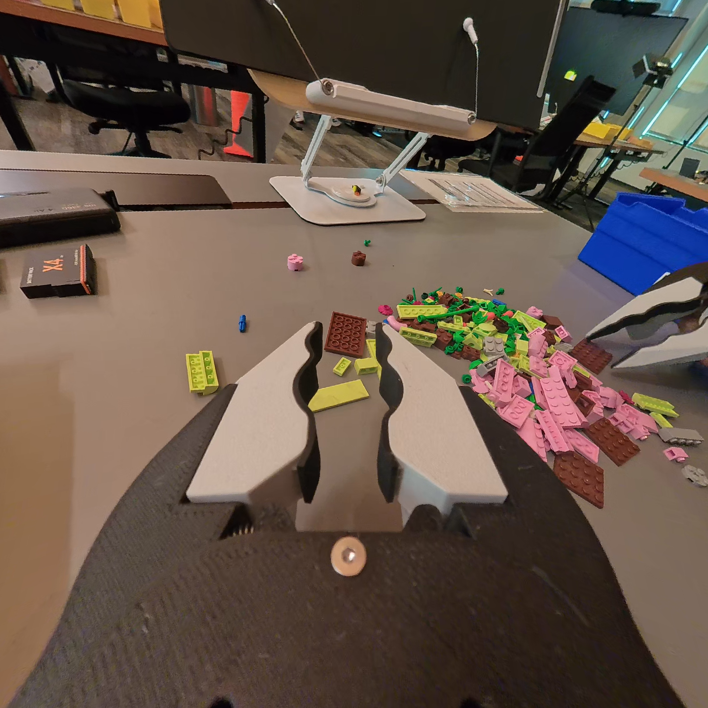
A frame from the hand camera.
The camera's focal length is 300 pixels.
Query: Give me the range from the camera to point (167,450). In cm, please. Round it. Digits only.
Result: 7
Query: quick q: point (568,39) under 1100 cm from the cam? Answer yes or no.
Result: yes
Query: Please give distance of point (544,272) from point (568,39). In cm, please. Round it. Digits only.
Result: 685
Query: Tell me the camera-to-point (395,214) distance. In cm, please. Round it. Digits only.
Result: 47
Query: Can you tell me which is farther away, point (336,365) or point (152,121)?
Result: point (152,121)
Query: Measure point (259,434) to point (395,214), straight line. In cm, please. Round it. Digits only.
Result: 47
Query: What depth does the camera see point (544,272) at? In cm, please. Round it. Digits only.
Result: 44
